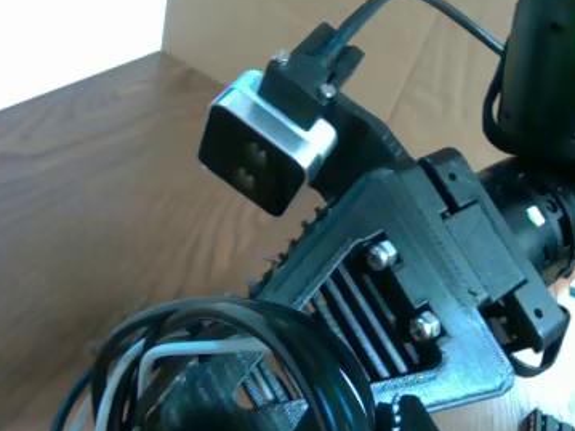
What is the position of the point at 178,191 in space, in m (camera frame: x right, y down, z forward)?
(-0.134, -0.029, 0.689)

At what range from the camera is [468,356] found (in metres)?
0.12

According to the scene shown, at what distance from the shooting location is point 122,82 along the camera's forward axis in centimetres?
84.3

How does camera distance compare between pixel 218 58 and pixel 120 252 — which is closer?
pixel 120 252

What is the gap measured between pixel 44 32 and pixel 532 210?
69.8 cm

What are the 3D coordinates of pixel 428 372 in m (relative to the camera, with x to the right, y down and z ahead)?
(0.035, 0.039, 0.125)

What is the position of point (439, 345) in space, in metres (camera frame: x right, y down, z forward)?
(0.038, 0.033, 0.125)

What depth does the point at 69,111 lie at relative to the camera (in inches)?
29.50

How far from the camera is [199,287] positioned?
1.891ft

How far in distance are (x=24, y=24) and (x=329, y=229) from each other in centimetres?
67.1

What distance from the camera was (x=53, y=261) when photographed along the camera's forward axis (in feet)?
1.81

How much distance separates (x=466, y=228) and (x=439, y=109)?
69.6 centimetres

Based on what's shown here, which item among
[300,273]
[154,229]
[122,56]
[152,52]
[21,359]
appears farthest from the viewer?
[152,52]

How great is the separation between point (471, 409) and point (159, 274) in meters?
0.37

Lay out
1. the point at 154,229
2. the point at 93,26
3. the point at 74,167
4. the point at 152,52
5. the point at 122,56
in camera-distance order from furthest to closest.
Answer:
1. the point at 152,52
2. the point at 122,56
3. the point at 93,26
4. the point at 74,167
5. the point at 154,229

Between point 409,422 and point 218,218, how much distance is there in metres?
0.60

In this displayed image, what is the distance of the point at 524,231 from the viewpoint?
0.557ft

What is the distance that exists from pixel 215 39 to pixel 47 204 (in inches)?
16.87

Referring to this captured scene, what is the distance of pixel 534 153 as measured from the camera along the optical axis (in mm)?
183

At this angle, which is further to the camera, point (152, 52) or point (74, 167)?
point (152, 52)

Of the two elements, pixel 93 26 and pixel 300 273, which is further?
pixel 93 26

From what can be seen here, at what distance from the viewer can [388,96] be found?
2.679 ft

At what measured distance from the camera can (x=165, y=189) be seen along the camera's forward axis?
684mm
